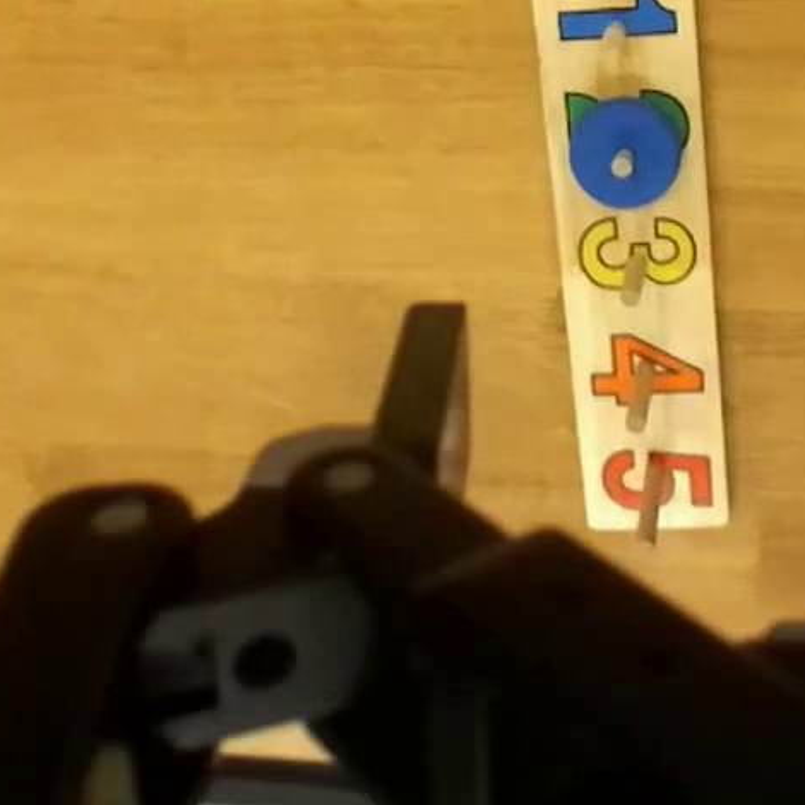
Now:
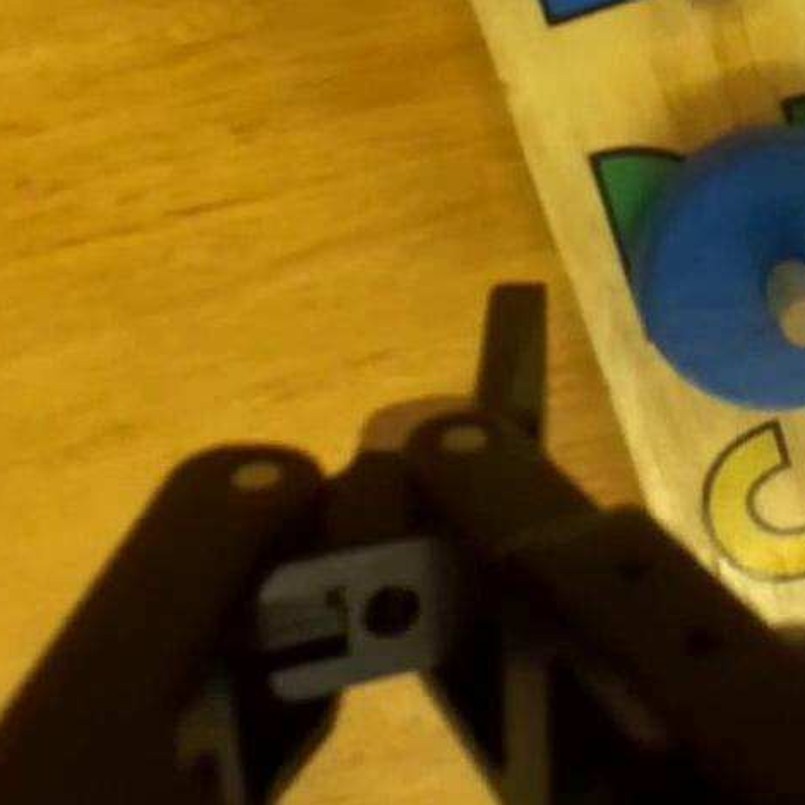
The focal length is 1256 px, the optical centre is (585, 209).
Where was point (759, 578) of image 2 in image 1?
[599, 284]
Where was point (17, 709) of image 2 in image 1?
on the gripper
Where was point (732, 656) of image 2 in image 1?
on the gripper
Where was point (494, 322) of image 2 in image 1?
on the gripper
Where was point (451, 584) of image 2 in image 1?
on the gripper
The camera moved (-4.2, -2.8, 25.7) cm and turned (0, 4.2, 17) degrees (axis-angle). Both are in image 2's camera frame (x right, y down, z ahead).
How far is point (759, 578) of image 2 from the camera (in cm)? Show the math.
Match in image 1: (599, 284)
Lens distortion: small
With the camera's turn undone = (599, 284) rotated by (0, -4.2, -17) degrees = (530, 290)
Shift in y = 290 − 578 = -288 px
Pixels from centre = 290 − 209 = 81 px
Depth = (focal length × move down − pixels from centre × move ahead) / shift = (1256 × (-2.8) − 81 × 25.7) / (-288) = (-3516.8 − 2081.7) / (-288) = -5598.5 / (-288) = 19.4 cm
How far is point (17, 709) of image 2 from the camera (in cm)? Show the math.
Match in image 1: it moves with the camera, so can't triangulate
Depth by eye ≈ 8.4 cm
